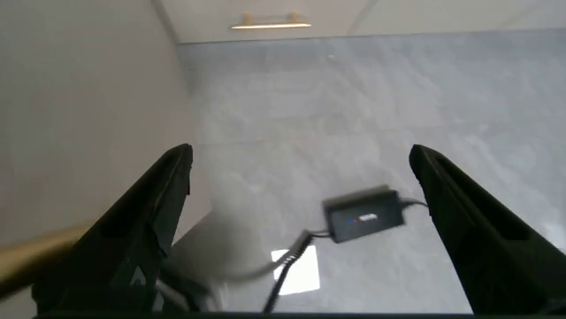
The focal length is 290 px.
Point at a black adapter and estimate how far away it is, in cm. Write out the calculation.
Location: (363, 213)
Edges: (327, 223), (400, 202)
Size in the image = sqrt((400 - 327)**2 + (223 - 202)**2) = 76 px
Physical size ~ 20.0 cm
Depth = focal length * physical size / size in the image = 290 * 20.0 / 76 = 76.3 cm
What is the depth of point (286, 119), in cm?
80.9
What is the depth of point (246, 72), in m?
0.808
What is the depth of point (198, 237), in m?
0.755
